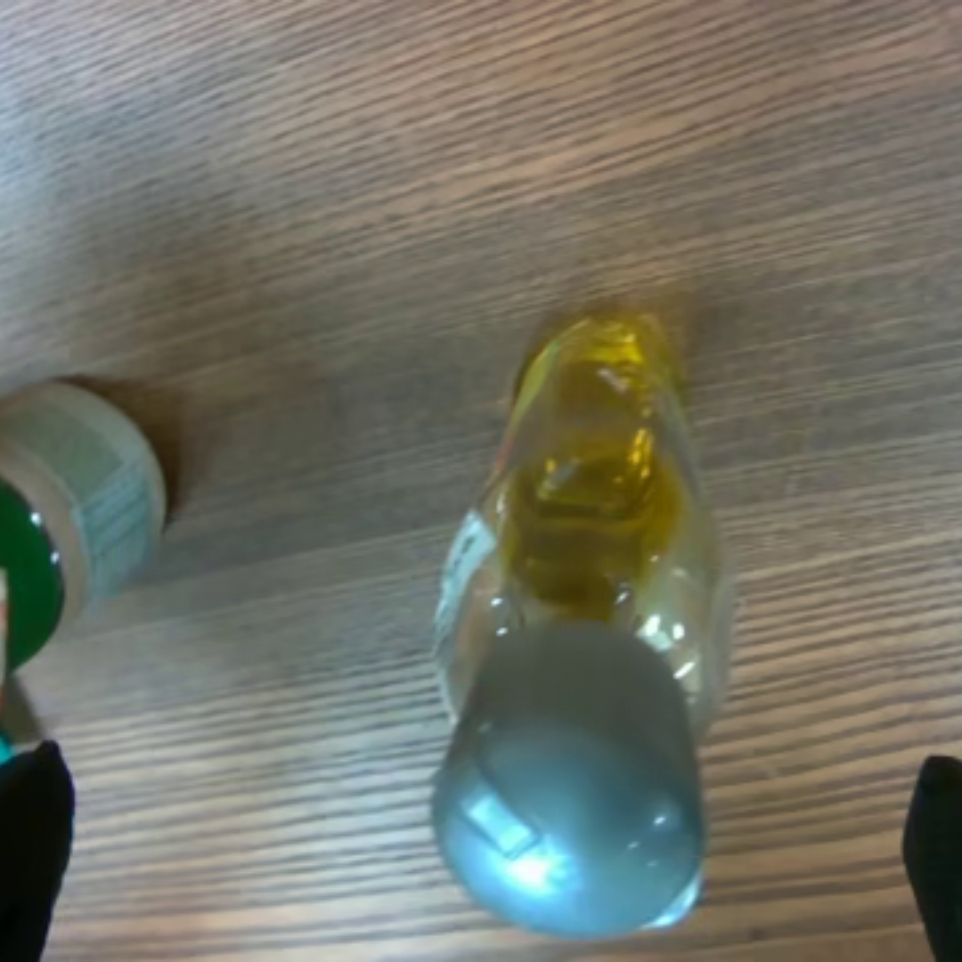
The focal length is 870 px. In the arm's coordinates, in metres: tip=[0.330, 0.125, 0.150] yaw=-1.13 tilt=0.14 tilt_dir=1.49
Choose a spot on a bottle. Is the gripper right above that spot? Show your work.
Bottle: pixel (589, 599)
Where the gripper would land: (486, 797)
Gap right in the picture ≈ 0.010 m
Gap up in the picture ≈ 0.011 m
Picture right, in the arm's axes = (cos(yaw), sin(yaw)) = (cos(-1.13), sin(-1.13)) = (0.427, -0.904)
Picture up, in the arm's axes = (-sin(yaw), cos(yaw)) = (0.904, 0.427)
Move = gap right * picture right + gap up * picture up = 0.010 * (0.427, -0.904) + 0.011 * (0.904, 0.427) = (0.014, -0.004) m
New position = tip + move = (0.330, 0.125) + (0.014, -0.004) = (0.344, 0.121) m
Length of the move = sqrt(0.014^2 + (-0.004)^2) = 0.015 m
Lined up (within 0.02 m)? 0.015 < 0.02, so yes
